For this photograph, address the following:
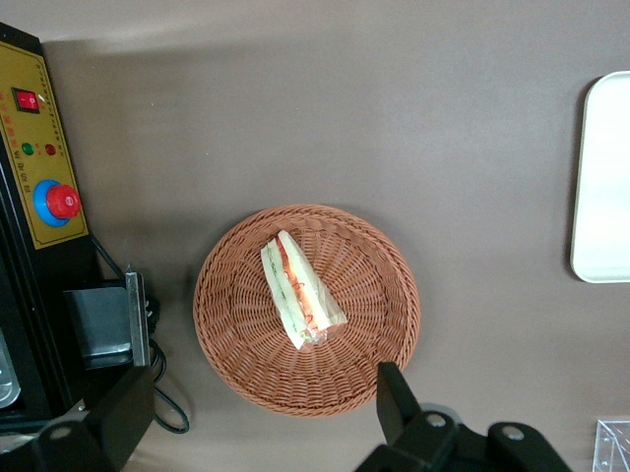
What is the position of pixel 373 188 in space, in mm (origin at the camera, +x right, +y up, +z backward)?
(74, 70, -505)

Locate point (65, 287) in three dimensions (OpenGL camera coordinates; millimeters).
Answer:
(-314, -58, -471)

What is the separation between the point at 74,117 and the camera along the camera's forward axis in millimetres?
505

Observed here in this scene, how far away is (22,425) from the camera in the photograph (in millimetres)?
445

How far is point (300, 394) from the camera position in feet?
1.774

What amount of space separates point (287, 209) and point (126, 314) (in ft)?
0.834

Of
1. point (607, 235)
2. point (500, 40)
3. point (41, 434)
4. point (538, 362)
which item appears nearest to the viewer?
point (41, 434)

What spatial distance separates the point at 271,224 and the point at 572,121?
0.399 metres

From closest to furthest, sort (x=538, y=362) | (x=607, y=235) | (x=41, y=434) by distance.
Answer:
(x=41, y=434)
(x=607, y=235)
(x=538, y=362)

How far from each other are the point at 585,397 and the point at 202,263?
589mm

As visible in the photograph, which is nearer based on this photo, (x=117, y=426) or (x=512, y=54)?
(x=117, y=426)

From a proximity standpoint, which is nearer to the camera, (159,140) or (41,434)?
(41,434)

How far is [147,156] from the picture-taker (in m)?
0.511

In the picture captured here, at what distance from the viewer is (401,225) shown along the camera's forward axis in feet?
1.686

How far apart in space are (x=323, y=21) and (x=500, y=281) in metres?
0.412

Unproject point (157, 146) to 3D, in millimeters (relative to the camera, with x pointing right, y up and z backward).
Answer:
(-214, 127, -507)

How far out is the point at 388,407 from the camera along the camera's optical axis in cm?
12.9

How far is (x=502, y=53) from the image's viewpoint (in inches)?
18.18

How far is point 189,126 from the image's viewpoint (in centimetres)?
50.0

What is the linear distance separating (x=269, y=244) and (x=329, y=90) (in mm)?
210

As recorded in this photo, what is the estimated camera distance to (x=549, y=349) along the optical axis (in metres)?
0.542

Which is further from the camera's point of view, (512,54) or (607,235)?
(607,235)

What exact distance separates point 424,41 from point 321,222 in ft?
0.835
